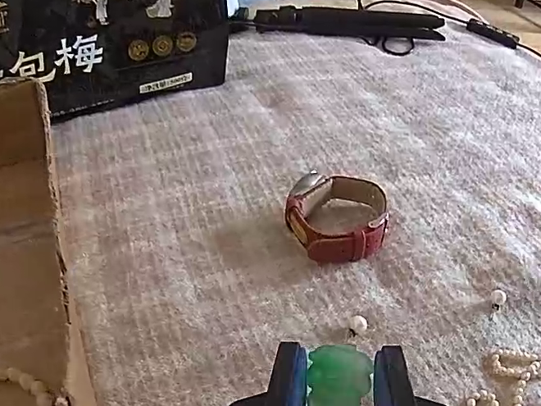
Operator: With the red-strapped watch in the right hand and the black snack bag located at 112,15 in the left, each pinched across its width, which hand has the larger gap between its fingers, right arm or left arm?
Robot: Left arm
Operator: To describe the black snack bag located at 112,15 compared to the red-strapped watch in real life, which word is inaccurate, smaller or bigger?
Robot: Smaller
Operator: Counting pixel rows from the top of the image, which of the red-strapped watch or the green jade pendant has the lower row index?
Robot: The red-strapped watch
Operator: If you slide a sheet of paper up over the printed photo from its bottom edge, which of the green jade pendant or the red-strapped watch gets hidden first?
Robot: The green jade pendant
